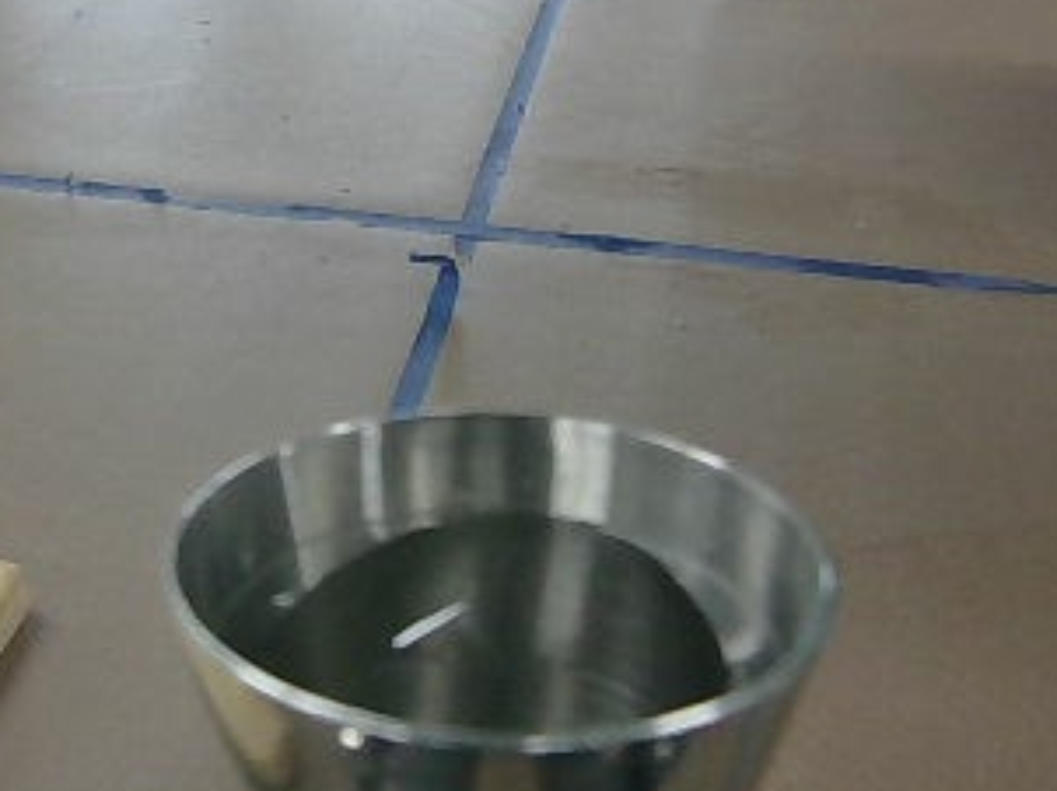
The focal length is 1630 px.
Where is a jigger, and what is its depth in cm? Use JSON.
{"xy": [502, 649], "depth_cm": 14.4}
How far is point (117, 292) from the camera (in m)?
0.63
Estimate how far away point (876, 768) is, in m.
0.42
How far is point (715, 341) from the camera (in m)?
0.59
